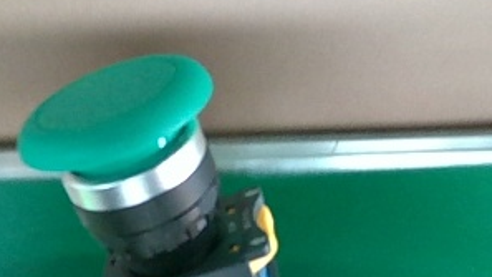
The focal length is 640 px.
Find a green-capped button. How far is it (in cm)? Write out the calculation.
Pixel: (110, 125)
Endpoints: (24, 159), (211, 84)
Apparent size = sqrt((211 - 24)^2 + (159 - 84)^2) = 201 px
True size: about 3.9 cm
Depth = focal length * true size / apparent size = 640 * 3.9 / 201 = 12.4 cm
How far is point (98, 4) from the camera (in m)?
0.25
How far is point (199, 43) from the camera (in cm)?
25.0
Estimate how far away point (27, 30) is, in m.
0.25
